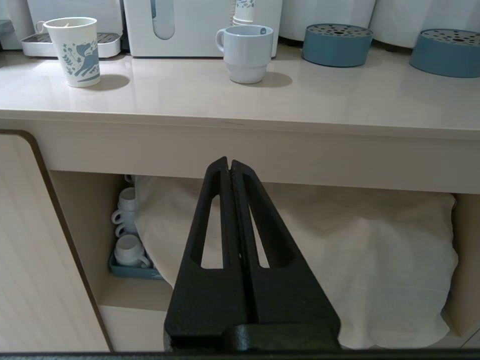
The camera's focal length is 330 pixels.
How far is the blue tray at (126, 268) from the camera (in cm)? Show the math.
Actual size ≈ 11.8 cm
Edge pixels: (108, 262), (152, 278)
Size in the image = √((152 − 108)² + (278 − 262)²) = 47 px
Distance from the camera = focal length × actual size ÷ size in the image = 330 × 11.8 ÷ 47 = 82.9 cm
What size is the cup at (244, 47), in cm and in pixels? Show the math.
Actual size ≈ 9.6 cm
Edge pixels: (244, 25), (244, 83)
Size in the image = 83 − 25 = 58 px
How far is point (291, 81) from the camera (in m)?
0.54
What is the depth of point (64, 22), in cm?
50.3
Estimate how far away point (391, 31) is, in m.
0.65
